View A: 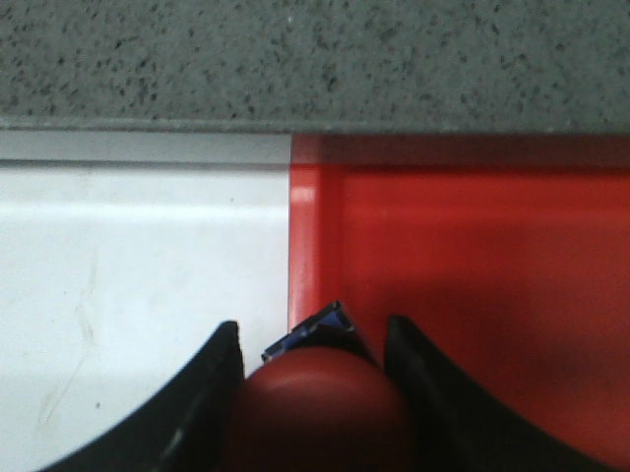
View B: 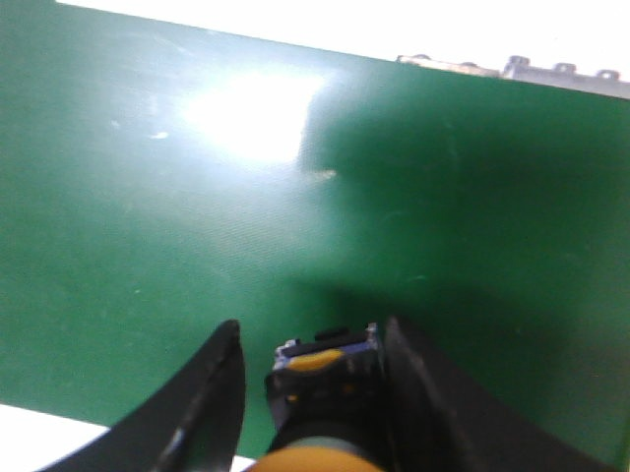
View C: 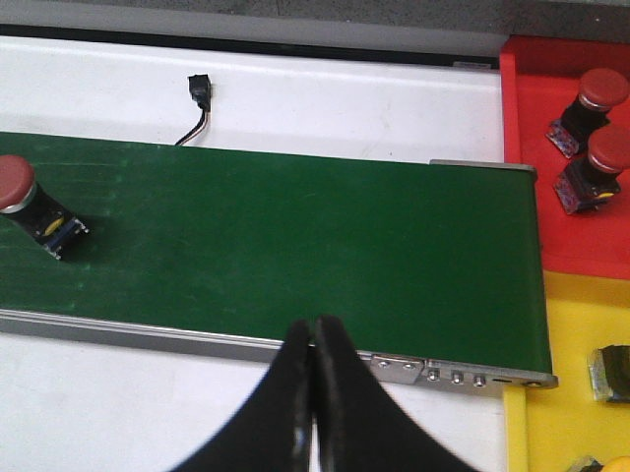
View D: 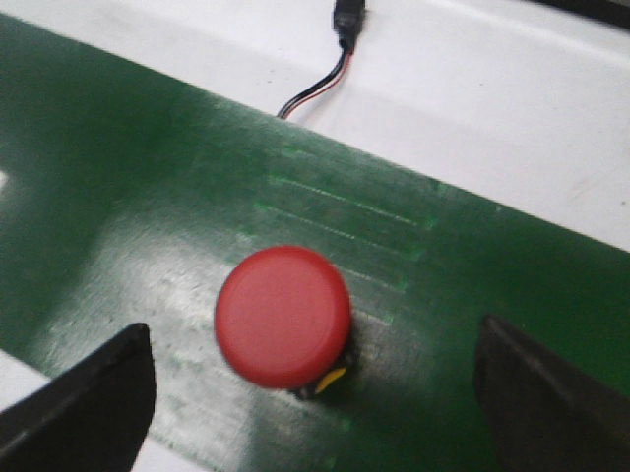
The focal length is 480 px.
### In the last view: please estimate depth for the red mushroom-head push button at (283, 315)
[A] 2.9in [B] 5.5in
B

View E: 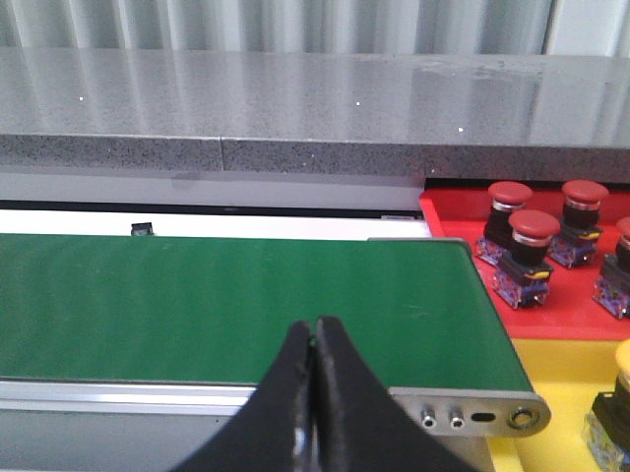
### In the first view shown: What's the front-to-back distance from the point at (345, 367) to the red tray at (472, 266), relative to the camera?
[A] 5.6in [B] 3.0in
A

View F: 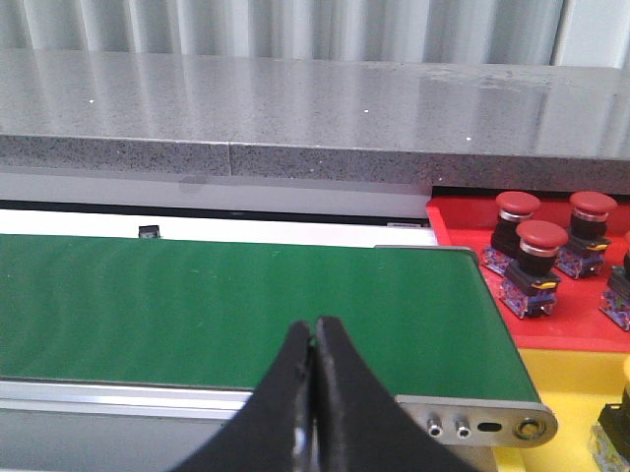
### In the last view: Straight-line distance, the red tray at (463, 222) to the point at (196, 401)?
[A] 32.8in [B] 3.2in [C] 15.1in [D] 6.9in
C

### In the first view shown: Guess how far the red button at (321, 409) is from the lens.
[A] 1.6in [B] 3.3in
B

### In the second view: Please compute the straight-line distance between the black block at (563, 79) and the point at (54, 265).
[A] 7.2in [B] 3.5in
A

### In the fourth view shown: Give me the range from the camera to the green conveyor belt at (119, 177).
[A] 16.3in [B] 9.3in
B

